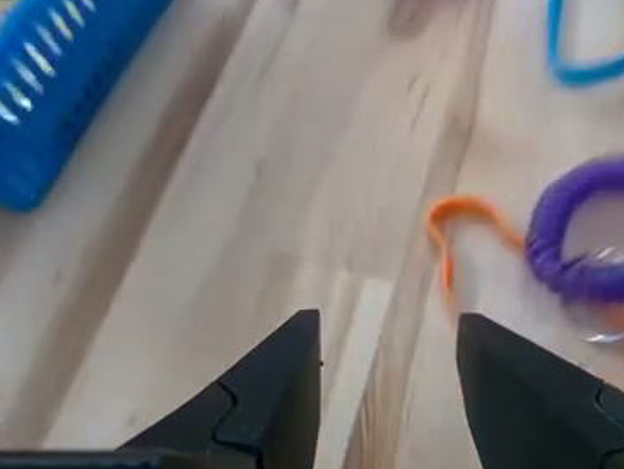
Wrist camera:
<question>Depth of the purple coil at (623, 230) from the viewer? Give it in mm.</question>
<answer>I'd estimate 158 mm.</answer>
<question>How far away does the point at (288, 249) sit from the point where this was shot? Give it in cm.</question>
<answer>Depth: 17.9 cm.</answer>
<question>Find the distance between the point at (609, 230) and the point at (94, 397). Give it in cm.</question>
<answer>It comes to 16.2 cm.</answer>
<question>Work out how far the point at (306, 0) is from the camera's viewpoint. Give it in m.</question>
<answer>Estimated at 0.226 m.</answer>
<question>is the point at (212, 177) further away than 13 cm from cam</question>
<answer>yes</answer>
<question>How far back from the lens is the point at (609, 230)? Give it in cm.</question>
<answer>The camera is 15.9 cm from the point at (609, 230).</answer>
